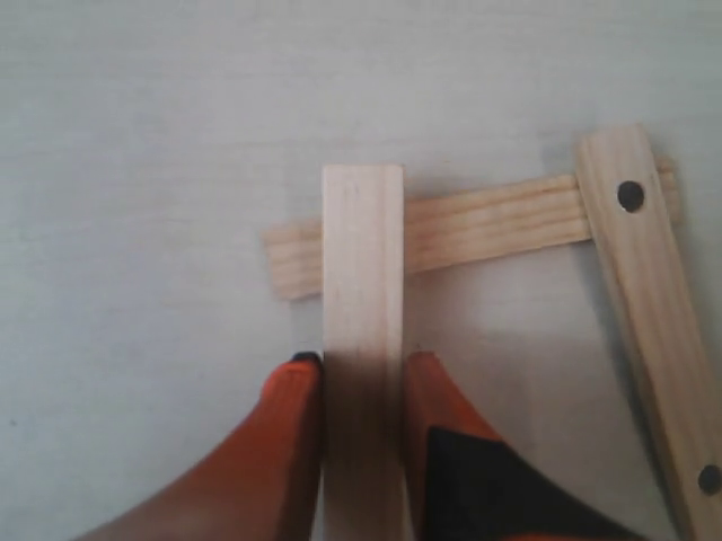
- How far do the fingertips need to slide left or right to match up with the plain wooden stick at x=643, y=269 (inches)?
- 2.6 in right
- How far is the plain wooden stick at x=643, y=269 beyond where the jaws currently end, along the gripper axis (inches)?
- 0.8 in
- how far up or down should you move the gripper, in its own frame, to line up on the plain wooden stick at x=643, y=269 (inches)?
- 0.8 in up
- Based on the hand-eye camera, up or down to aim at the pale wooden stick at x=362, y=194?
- up
